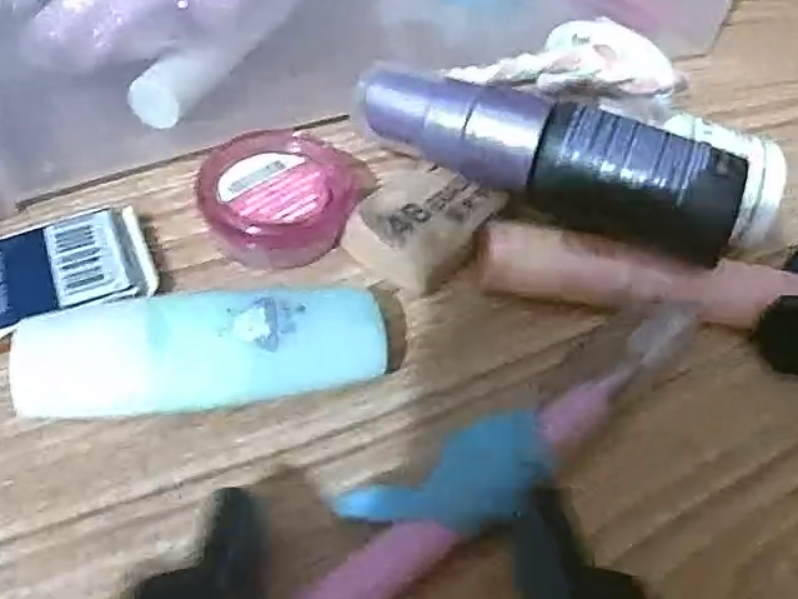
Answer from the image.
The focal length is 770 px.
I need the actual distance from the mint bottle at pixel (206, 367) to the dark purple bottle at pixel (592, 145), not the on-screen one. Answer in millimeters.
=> 88 mm
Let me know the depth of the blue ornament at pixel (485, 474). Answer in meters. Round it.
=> 0.13 m
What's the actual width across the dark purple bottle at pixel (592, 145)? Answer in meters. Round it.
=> 0.03 m
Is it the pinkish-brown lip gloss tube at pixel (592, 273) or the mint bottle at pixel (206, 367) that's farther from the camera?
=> the pinkish-brown lip gloss tube
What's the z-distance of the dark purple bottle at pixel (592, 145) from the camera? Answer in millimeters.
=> 152 mm
